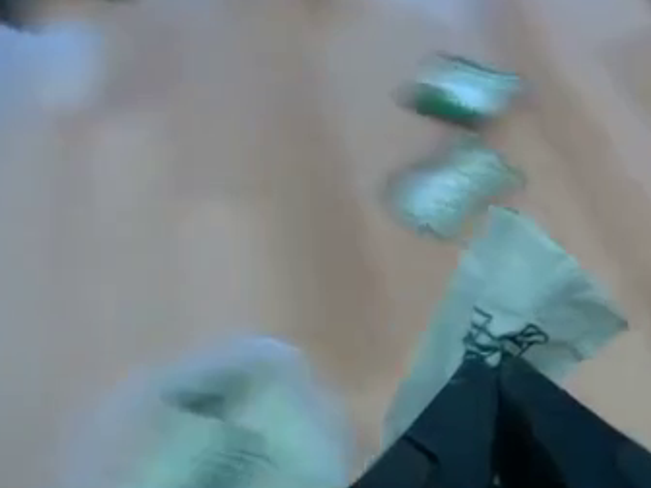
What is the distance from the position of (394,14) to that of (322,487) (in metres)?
0.273

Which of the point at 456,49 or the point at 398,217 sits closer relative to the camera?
the point at 398,217

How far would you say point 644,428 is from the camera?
7.96 inches

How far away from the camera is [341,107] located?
0.349m

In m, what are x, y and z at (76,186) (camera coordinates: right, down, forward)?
(-0.139, -0.032, 0.387)

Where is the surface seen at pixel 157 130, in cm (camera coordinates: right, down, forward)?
(-9.5, -6.5, 39.1)

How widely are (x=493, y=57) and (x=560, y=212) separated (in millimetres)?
109

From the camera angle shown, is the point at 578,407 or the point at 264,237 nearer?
the point at 578,407

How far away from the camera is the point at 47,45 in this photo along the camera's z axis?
0.487 metres

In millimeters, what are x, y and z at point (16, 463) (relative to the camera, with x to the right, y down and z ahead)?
(-132, 96, 292)

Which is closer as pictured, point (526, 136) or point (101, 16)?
point (526, 136)

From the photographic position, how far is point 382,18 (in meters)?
0.381

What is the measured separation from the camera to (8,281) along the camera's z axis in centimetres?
36.1

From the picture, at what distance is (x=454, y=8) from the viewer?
364 mm

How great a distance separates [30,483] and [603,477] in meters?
0.282

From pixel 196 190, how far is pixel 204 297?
69 mm

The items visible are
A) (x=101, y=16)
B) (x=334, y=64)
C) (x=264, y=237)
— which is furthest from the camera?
(x=101, y=16)

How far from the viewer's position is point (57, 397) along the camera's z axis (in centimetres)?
30.5

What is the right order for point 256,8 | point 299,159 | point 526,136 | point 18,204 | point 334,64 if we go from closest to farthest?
point 526,136 < point 299,159 < point 334,64 < point 18,204 < point 256,8

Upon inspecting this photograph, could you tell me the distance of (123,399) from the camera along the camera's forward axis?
291mm

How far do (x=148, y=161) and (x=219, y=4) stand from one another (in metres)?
0.135

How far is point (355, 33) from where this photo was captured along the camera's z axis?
0.381 metres

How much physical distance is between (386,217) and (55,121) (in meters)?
0.246
